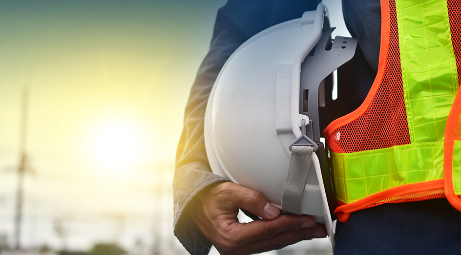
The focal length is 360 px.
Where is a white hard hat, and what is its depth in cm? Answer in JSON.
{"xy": [277, 115], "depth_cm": 41.2}
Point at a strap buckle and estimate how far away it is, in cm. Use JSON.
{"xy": [303, 139], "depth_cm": 39.1}
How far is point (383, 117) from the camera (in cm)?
37.6
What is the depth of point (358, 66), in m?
0.419
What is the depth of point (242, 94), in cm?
46.0
